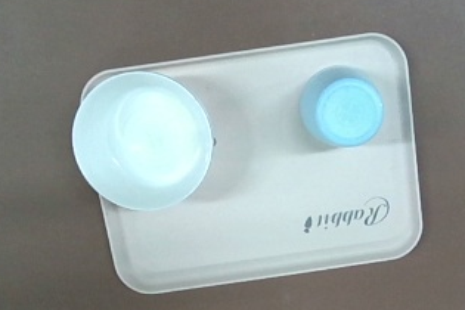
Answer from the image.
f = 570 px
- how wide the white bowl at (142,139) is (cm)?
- Approximately 11.9 cm.
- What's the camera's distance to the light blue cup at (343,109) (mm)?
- Approximately 455 mm.
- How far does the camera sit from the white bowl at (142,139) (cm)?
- Approximately 53.0 cm.
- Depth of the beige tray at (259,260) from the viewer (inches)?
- Approximately 22.7 in.
